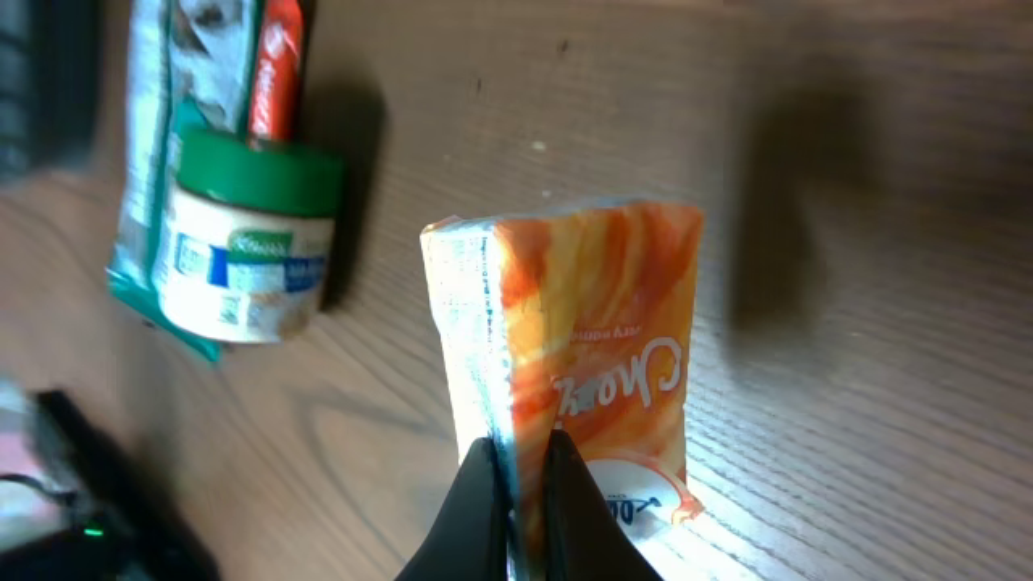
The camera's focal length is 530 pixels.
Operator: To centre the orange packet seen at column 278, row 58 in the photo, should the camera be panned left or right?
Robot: left
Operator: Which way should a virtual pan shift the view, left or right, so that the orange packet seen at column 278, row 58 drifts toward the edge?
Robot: right
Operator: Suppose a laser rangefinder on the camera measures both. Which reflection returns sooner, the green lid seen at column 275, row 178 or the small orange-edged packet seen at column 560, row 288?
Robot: the small orange-edged packet
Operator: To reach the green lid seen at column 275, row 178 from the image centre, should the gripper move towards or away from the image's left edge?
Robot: towards
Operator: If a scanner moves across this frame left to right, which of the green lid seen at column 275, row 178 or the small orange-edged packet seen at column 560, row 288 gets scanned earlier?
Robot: the green lid
